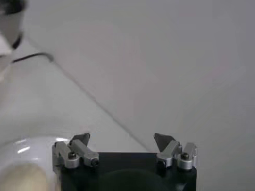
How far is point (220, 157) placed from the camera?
420 millimetres

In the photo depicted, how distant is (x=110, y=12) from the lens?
1.388 feet

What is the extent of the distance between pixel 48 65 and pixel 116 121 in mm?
252

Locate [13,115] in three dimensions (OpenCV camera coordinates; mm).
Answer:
(-235, 42, 331)

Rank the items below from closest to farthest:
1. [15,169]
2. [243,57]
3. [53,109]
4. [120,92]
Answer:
[15,169] → [243,57] → [53,109] → [120,92]

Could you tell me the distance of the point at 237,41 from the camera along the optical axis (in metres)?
0.34

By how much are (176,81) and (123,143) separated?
211mm

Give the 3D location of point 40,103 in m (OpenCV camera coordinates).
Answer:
(-0.204, 0.019, 0.382)

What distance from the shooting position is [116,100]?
510 millimetres

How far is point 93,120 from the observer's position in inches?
17.48

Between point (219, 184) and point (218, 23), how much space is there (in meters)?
0.38

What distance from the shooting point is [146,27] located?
409mm

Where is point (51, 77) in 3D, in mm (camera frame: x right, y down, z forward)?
(-207, -50, 449)

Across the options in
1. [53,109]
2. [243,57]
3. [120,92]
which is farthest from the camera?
[120,92]

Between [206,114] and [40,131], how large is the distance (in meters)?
0.38

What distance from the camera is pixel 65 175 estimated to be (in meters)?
0.13

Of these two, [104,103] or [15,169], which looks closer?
[15,169]

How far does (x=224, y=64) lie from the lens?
1.202 ft

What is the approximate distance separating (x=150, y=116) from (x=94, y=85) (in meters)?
0.19

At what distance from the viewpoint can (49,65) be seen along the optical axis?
0.47 metres

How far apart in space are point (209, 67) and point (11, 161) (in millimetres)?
430

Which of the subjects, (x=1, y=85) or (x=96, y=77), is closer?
(x=1, y=85)

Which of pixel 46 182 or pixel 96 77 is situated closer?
pixel 46 182
